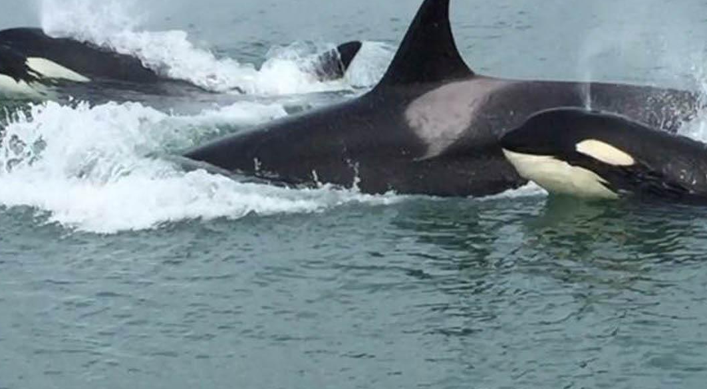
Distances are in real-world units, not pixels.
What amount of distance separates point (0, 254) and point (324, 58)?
1048 centimetres

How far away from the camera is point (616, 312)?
16199mm

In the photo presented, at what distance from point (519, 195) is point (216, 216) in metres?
3.33

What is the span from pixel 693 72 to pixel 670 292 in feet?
37.8

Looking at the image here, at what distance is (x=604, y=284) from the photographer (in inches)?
670

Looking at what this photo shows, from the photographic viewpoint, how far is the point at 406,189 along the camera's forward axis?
2049 cm

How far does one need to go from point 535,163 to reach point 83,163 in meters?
5.89

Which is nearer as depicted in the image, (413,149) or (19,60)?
(413,149)

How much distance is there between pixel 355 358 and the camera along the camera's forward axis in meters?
15.8

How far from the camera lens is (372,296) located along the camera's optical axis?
17388 millimetres

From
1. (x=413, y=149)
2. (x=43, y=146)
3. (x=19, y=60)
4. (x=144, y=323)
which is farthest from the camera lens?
(x=19, y=60)

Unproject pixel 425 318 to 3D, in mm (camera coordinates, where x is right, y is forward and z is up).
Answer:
(648, 16598, -1116)

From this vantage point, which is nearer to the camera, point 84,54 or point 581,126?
point 581,126

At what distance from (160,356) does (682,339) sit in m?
4.52

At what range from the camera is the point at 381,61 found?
29.5 meters

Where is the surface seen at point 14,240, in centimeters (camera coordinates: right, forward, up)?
(-365, 1992, -49)

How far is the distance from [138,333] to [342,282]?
7.10 ft

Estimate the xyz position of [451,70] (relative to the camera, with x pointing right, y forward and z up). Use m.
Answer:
(1.11, 20.95, 1.41)

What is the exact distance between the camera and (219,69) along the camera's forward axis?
99.3 ft

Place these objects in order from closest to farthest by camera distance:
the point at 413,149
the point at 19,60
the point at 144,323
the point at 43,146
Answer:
the point at 144,323
the point at 413,149
the point at 43,146
the point at 19,60

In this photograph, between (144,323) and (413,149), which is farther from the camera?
(413,149)

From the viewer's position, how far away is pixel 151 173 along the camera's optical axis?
2132cm

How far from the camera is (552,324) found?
16.1 m
